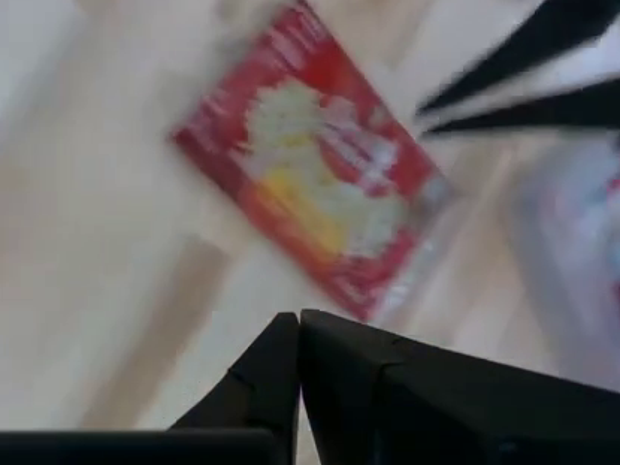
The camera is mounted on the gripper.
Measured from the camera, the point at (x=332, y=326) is 9.4 centimetres away.
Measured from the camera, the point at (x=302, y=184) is 27.9 centimetres away.
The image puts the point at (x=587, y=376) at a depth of 40.2 centimetres.
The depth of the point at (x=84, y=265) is 22.3 centimetres.
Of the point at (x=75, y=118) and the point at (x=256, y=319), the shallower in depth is the point at (x=75, y=118).
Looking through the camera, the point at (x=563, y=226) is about 38.1 centimetres away.
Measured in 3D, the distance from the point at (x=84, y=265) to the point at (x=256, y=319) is 9.7 centimetres.
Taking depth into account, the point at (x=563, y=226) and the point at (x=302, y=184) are 21.7 centimetres apart.
